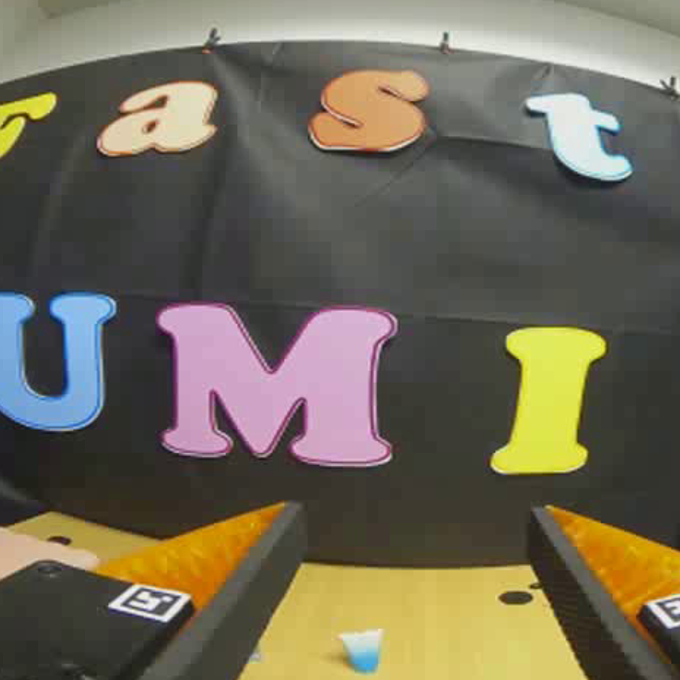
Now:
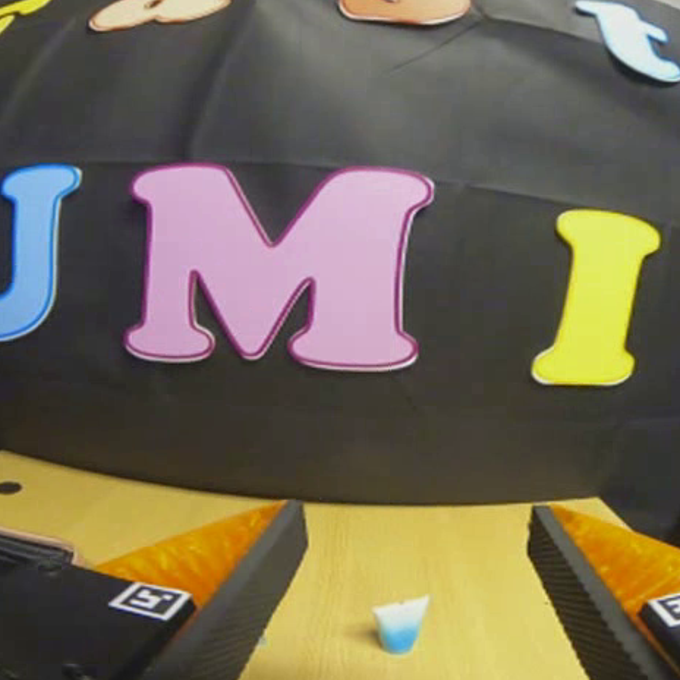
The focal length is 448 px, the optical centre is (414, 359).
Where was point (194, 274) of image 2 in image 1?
[212, 392]
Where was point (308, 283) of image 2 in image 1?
[301, 401]
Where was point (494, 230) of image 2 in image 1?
[451, 353]
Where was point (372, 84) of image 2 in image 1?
[342, 226]
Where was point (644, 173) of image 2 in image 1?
[592, 281]
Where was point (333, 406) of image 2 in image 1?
[328, 491]
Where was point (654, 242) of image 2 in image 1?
[600, 348]
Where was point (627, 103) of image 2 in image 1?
[575, 210]
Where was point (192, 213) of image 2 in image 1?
[207, 345]
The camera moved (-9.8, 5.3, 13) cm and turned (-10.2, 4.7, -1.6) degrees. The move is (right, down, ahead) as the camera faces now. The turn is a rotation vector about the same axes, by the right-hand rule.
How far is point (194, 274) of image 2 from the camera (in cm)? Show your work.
In image 1: (212, 392)
Lens distortion: too large to triangulate
Depth by eye ≈ 48.7 cm
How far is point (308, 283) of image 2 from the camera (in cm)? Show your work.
In image 1: (301, 401)
Lens distortion: too large to triangulate
Depth by eye ≈ 51.4 cm
